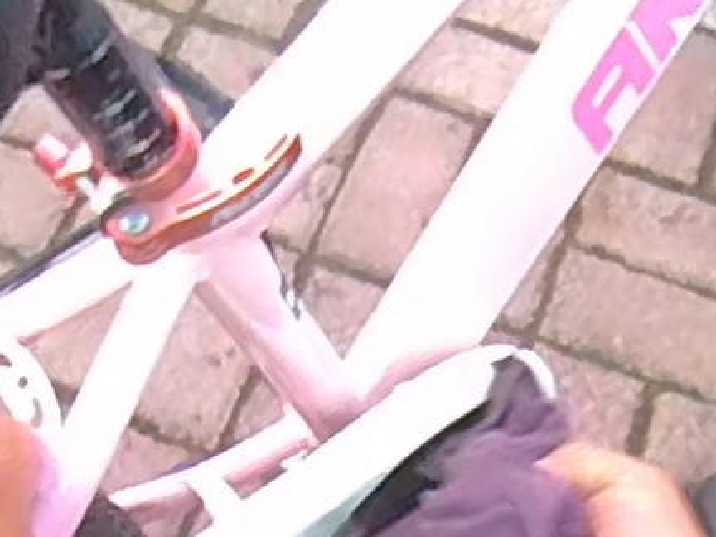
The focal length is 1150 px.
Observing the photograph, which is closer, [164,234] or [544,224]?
[164,234]

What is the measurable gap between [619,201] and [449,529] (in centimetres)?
62.0

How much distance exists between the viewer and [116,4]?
106.5cm

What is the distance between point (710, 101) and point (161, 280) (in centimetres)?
82.3

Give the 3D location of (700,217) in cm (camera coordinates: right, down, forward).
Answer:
(29.9, -4.4, 103.5)

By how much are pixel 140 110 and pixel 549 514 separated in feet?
0.792

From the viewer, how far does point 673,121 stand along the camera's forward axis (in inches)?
41.80

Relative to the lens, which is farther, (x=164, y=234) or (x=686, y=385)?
(x=686, y=385)

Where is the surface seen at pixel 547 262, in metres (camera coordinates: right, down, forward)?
(0.162, -0.005, 1.001)

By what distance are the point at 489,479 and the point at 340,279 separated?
511 mm

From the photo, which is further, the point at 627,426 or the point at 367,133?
the point at 367,133

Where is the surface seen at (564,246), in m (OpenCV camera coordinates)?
(0.176, -0.019, 1.004)

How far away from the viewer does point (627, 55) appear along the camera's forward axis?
1.683 feet

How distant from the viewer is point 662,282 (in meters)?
1.005

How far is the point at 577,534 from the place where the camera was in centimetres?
47.4

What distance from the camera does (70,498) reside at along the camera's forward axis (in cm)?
38.1

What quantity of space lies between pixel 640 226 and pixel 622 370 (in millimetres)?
140

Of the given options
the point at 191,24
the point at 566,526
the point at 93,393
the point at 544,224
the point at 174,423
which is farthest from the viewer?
the point at 191,24

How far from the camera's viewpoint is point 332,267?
3.191ft

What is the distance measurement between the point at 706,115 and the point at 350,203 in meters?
0.355

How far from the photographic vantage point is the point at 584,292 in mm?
990

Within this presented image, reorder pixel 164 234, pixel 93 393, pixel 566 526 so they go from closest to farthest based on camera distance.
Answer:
1. pixel 164 234
2. pixel 93 393
3. pixel 566 526

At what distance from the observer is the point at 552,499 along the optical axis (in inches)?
18.65
